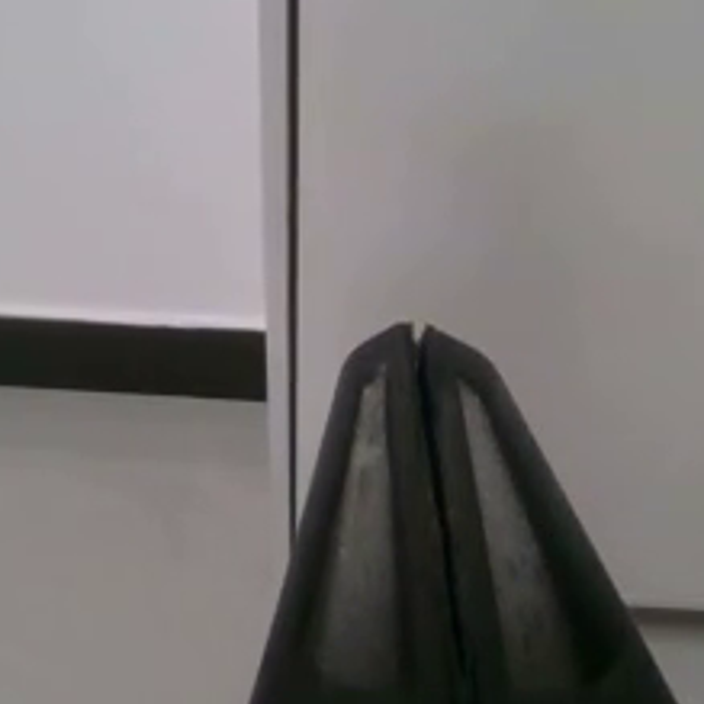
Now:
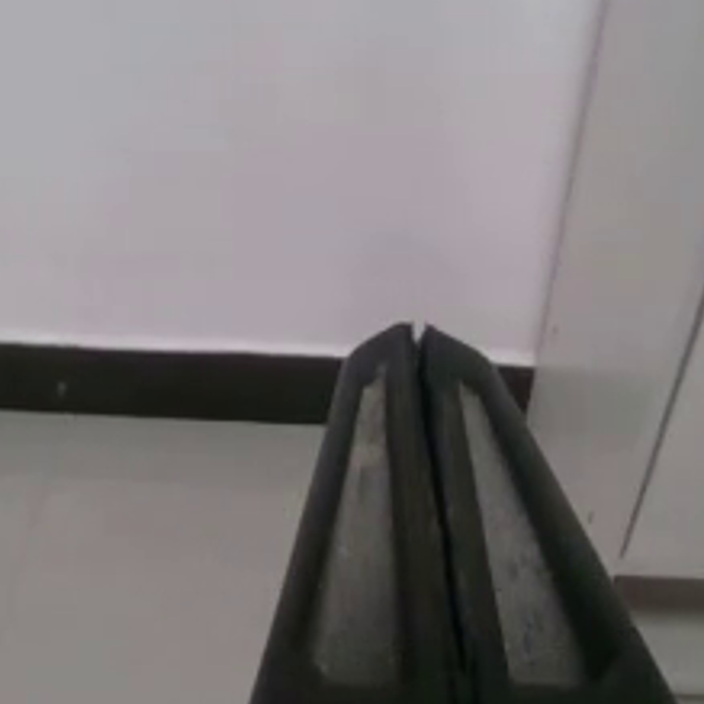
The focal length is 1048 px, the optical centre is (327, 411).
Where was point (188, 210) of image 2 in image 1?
out of view
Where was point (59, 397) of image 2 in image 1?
out of view
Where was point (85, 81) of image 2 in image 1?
out of view
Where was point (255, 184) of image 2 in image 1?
out of view
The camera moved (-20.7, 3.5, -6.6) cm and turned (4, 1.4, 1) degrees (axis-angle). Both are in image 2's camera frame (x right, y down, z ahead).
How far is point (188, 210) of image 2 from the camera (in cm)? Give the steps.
Match in image 1: out of view, so can't triangulate
Depth by eye ≈ 75.4 cm
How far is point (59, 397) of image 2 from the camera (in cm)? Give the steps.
Match in image 1: out of view, so can't triangulate
Depth by eye ≈ 85.2 cm
